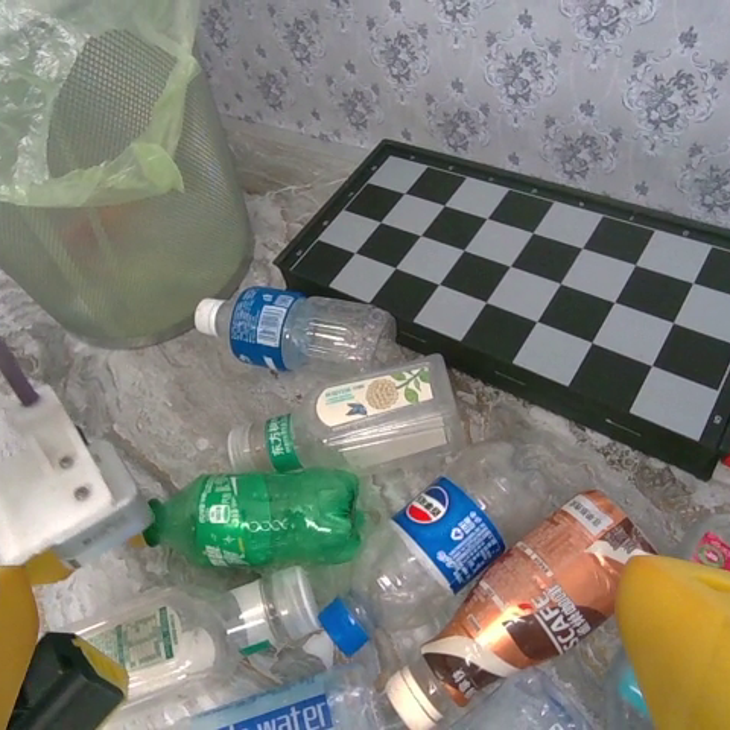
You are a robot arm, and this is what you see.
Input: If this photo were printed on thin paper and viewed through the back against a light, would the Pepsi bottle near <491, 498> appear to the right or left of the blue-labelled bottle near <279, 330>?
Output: left
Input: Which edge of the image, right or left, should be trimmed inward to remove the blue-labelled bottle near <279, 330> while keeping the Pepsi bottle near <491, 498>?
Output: left
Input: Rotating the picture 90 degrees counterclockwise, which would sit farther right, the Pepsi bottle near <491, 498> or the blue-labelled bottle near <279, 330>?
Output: the Pepsi bottle
